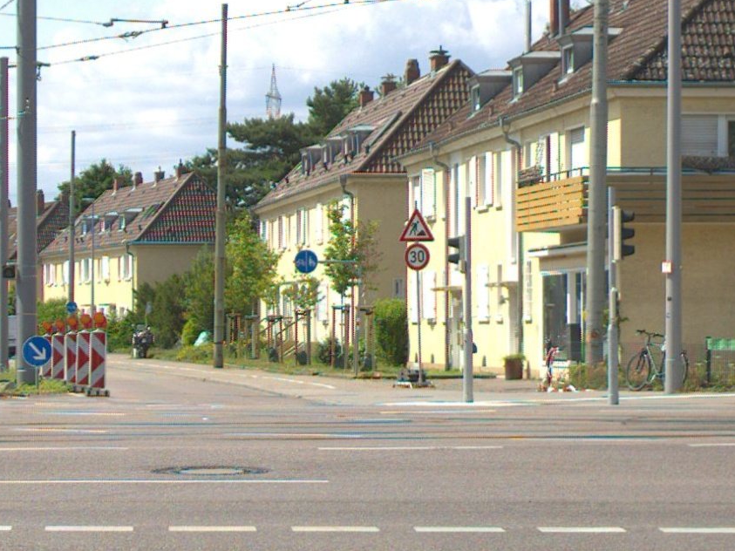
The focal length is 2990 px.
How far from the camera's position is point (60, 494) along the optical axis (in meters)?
19.0

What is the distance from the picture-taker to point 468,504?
18642mm

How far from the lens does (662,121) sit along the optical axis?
2489 inches

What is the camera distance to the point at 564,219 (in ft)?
219

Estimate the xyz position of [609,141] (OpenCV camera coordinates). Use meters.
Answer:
(5.41, -2.98, 67.29)

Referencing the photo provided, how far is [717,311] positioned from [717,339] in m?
0.59

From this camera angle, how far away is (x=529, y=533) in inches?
673

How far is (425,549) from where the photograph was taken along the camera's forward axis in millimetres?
16145

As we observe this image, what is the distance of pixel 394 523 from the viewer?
17495 millimetres

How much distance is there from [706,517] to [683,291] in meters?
45.3

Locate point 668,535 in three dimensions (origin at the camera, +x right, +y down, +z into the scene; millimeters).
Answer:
(1710, 1471, 17051)

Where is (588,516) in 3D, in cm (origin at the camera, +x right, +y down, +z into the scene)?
(134, 145, 1810)

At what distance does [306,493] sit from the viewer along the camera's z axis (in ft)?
63.8

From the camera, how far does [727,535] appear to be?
1709cm

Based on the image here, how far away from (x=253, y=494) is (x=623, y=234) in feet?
129
